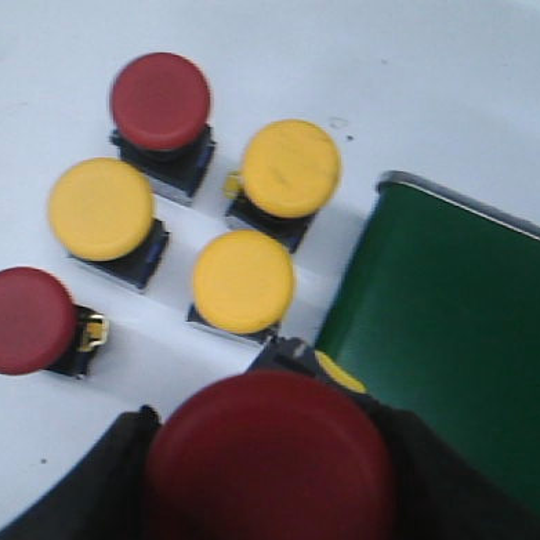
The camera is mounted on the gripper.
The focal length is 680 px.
[request] If this photo were mirrored side-to-side, on which side of centre would the red button at (159,97) be: right or left?
[reply] right
[request] If you push the red button at (159,97) toward the centre of the photo, on which side of it are you, left or right?
[reply] left
